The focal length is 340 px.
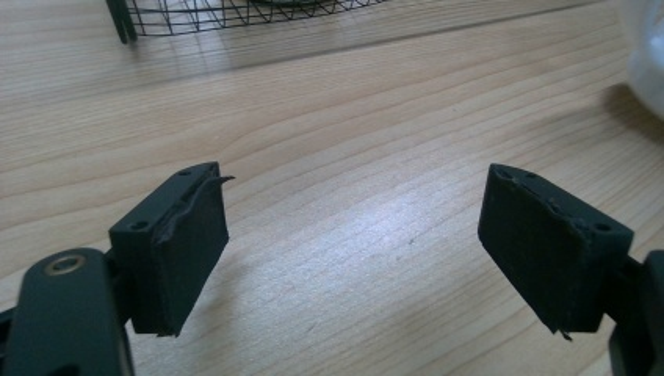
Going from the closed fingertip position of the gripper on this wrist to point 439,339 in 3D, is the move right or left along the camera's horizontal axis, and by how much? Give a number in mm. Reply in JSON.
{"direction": "right", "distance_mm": 26}

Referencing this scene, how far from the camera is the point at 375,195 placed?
144mm

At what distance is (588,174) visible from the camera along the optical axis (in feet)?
0.552

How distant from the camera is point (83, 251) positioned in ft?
0.223

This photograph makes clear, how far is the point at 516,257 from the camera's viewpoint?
88 mm

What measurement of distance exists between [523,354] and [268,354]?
0.283ft

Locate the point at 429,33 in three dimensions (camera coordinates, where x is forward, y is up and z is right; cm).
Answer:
(21.9, 10.0, 6.3)

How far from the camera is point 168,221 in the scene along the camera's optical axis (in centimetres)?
7.3

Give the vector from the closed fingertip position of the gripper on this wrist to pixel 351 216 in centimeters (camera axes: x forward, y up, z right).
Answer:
(2.5, -1.0, -0.2)

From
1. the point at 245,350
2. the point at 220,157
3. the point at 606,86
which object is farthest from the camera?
the point at 606,86

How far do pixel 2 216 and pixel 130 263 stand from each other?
9.0 cm

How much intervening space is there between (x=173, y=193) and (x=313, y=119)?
9.4 cm

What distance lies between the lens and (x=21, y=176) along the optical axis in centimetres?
12.7

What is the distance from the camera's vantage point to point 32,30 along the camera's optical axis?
171 mm

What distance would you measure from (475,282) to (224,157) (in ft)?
0.367

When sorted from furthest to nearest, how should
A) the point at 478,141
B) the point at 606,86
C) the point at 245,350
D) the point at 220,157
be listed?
the point at 606,86 → the point at 478,141 → the point at 220,157 → the point at 245,350

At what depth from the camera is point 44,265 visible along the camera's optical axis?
65 mm

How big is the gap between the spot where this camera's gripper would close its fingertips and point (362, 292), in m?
0.036

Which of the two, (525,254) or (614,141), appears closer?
(525,254)

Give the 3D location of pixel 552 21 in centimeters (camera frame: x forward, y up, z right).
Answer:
(25.3, 12.6, 16.5)

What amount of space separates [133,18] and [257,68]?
7.7 cm

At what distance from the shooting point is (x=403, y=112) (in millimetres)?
175

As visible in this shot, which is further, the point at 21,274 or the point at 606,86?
the point at 606,86

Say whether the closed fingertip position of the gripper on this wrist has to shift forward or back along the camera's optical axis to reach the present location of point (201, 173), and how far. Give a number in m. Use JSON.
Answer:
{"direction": "back", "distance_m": 0.022}

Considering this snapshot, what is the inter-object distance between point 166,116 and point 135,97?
0.019 m

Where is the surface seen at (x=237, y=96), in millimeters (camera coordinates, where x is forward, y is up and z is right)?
(165, 45, -46)

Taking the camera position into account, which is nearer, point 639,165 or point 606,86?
point 639,165
